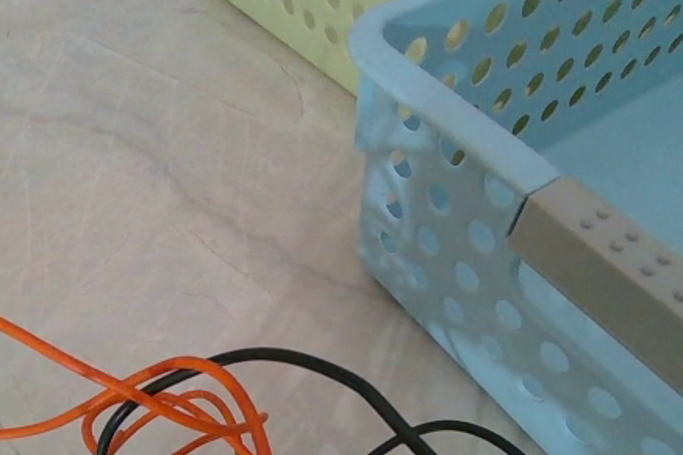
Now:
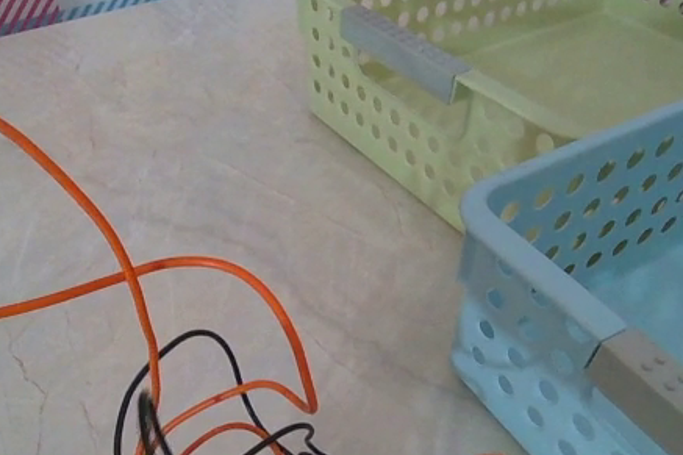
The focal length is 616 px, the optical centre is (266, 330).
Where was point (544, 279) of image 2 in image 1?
[457, 123]
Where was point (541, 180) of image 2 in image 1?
[453, 9]
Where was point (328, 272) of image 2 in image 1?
[217, 161]
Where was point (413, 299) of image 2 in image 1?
[316, 186]
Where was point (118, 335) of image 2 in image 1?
out of view
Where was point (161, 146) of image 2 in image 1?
[17, 23]
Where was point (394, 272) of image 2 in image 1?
[294, 157]
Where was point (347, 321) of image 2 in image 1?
[239, 216]
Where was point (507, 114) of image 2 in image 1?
out of view
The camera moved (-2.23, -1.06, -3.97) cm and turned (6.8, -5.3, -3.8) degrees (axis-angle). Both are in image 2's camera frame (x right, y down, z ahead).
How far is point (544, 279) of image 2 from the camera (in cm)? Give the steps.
Match in image 1: (457, 123)
Lens distortion: small
With the camera's turn undone = (457, 123) rotated by (-6.8, 5.3, 3.8) degrees = (525, 211)
Disparity in y = 211 - 279 = -68 px
Pixels from centre = 211 - 330 = -119 px
Depth = (focal length * move down - pixels from centre * move ahead) / disparity = (616 * (-1.06) - (-119) * (-3.97)) / (-68) = (-652.96 - 472.43) / (-68) = -1125.39 / (-68) = 16.5 cm
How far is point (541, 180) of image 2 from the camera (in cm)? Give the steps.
Match in image 1: (453, 9)
Lens distortion: small
With the camera's turn undone = (453, 9) rotated by (-6.8, 5.3, 3.8) degrees = (524, 102)
Disparity in y = 102 - 180 = -78 px
Pixels from centre = 102 - 330 = -228 px
Depth = (focal length * move down - pixels from centre * move ahead) / disparity = (616 * (-1.06) - (-228) * (-3.97)) / (-78) = (-652.96 - 905.16) / (-78) = -1558.12 / (-78) = 20.0 cm
